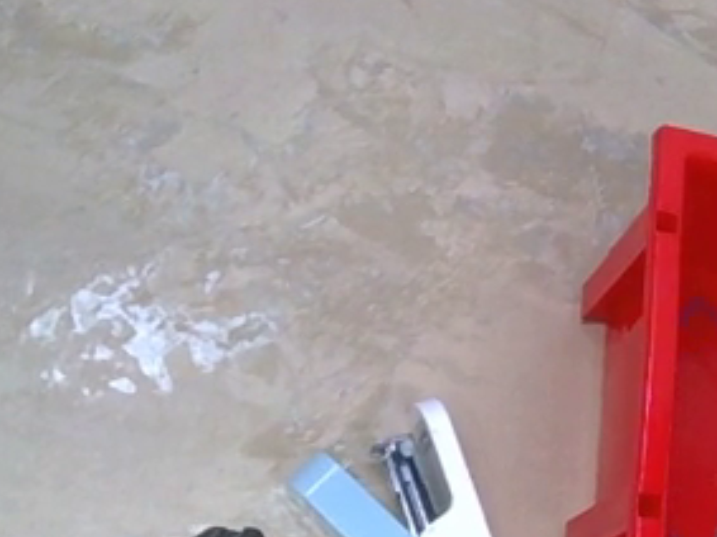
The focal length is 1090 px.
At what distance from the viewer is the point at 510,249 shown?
0.406m

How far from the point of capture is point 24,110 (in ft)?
1.335

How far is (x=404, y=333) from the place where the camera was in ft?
1.278

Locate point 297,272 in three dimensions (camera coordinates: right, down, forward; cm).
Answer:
(-2.0, 0.2, 39.5)

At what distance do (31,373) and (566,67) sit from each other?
231 mm

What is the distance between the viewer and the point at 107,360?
375mm

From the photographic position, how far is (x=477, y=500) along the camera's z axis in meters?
0.369

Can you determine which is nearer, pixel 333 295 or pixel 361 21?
pixel 333 295

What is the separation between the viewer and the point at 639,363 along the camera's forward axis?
33.9cm

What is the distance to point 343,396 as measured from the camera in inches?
14.91

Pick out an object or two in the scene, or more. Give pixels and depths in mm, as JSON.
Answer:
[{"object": "red bin", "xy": [639, 512], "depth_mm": 294}]

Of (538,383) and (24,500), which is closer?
(24,500)

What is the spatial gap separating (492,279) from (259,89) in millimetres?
111

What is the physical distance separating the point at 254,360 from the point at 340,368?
1.14 inches

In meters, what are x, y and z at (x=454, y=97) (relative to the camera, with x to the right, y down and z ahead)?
(0.039, -0.066, 0.429)

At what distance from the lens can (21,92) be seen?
0.409 metres

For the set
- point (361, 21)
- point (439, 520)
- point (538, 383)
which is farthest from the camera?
point (361, 21)

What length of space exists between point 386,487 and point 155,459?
75 mm
